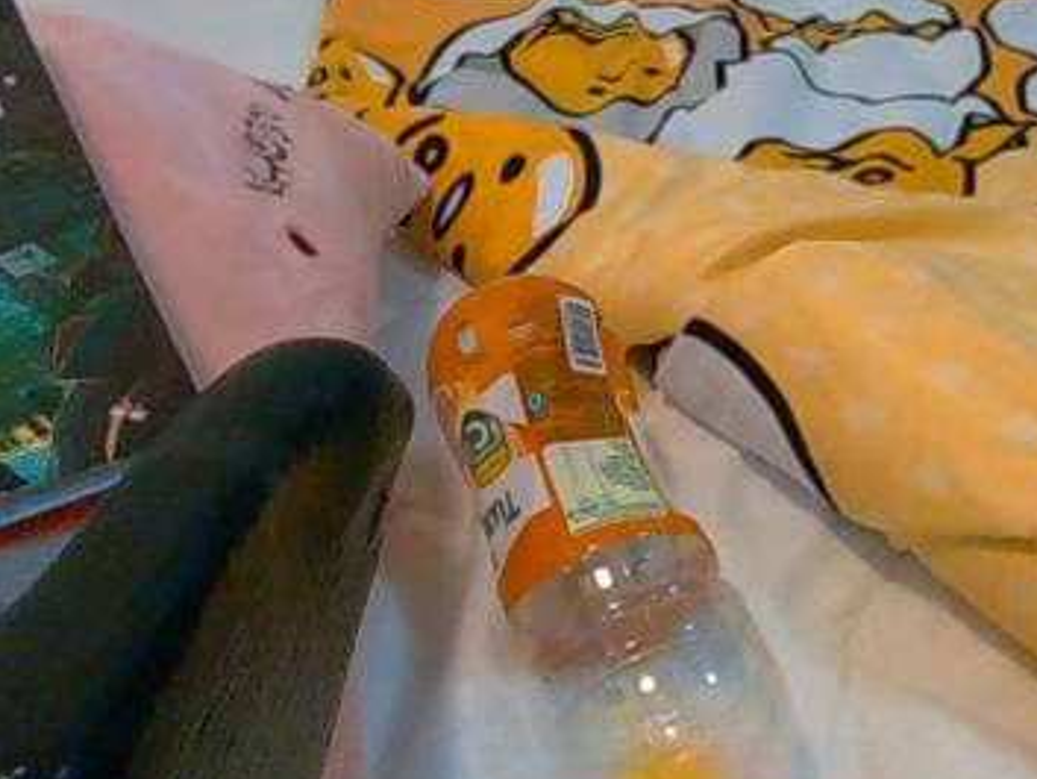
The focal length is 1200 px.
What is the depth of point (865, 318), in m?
0.349
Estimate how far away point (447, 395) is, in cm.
33.0
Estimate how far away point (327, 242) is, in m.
0.314
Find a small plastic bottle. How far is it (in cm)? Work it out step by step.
Position in the image: (609, 612)
Edge pixels: (537, 670), (732, 588)
Apparent size = √((732 − 537)² + (670 − 588)²) = 212 px
Real size ≈ 5.2 cm
Distance from the camera = focal length × real size / apparent size = 1200 × 5.2 / 212 = 29.4 cm
